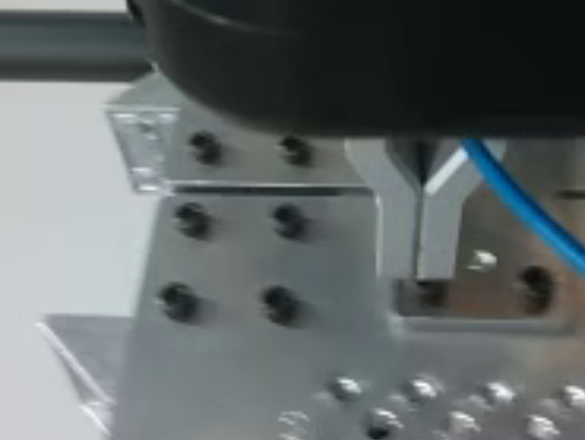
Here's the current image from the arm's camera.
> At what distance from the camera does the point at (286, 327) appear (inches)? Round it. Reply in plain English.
The point at (286, 327) lies at roughly 11 in from the camera.
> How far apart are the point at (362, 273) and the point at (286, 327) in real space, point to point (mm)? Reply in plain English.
The direct distance between the point at (362, 273) and the point at (286, 327) works out to 28 mm.
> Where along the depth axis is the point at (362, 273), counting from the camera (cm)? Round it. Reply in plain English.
From the lens, the point at (362, 273) is about 28 cm away.
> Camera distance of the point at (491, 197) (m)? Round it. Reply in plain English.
The point at (491, 197) sits 0.29 m from the camera.
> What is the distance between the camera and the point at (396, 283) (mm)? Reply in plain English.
The camera is separated from the point at (396, 283) by 271 mm.
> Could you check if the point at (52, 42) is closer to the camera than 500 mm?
Yes.
